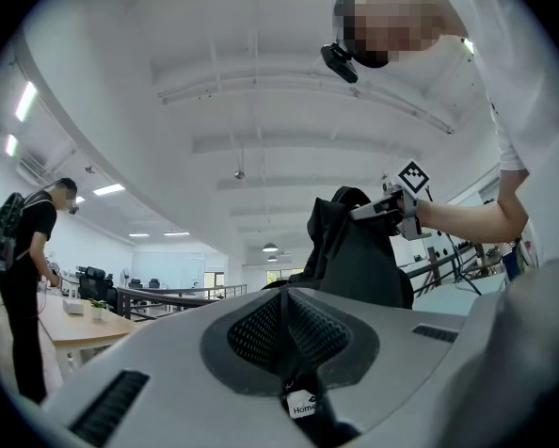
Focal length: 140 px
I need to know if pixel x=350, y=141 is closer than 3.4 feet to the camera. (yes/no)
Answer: no
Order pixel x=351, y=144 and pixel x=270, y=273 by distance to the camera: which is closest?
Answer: pixel x=351, y=144
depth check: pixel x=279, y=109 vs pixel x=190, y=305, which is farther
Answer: pixel x=279, y=109
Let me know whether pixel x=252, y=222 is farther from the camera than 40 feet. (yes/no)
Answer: no
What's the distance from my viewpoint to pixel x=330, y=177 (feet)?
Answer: 12.0 feet
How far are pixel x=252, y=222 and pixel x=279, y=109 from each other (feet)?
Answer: 13.8 feet
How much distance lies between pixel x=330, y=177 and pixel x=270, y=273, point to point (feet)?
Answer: 16.3 feet
